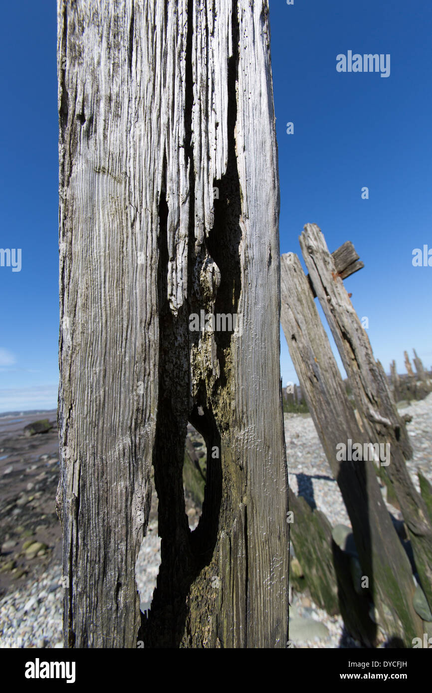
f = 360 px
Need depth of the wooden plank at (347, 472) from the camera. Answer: approximately 1.32 metres
